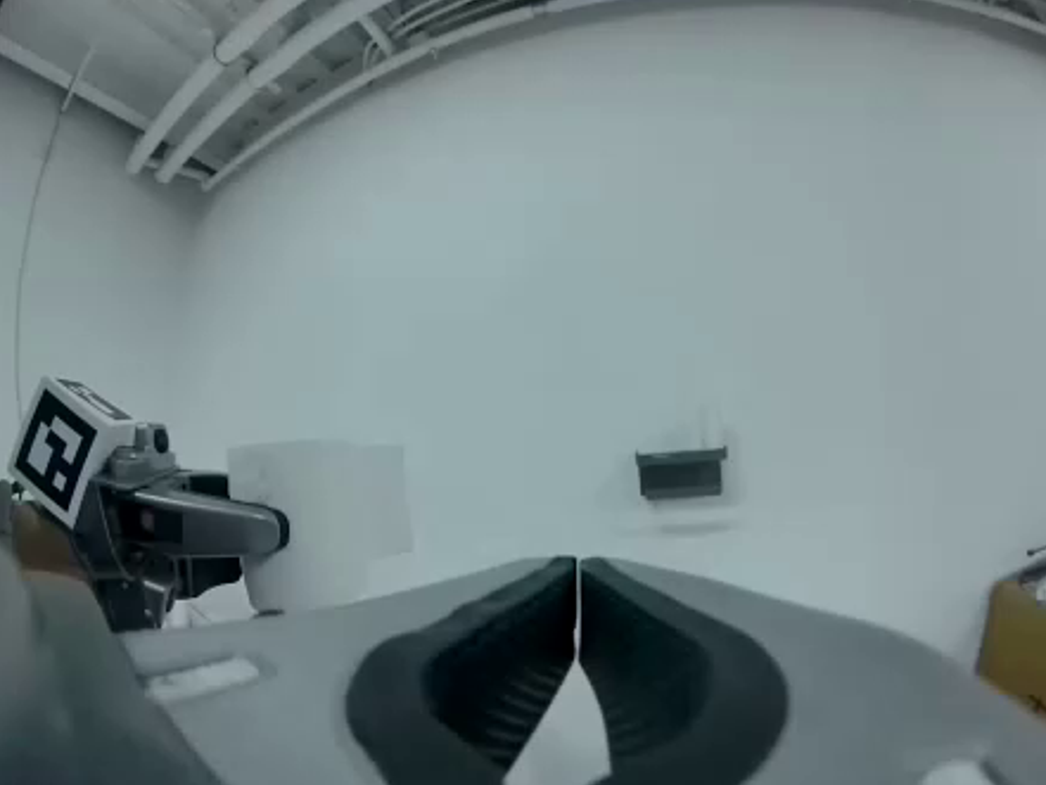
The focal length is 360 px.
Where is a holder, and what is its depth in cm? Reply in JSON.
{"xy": [681, 473], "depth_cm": 69.4}
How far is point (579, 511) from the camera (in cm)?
76.7
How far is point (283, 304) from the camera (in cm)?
104.9
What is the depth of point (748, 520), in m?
0.68
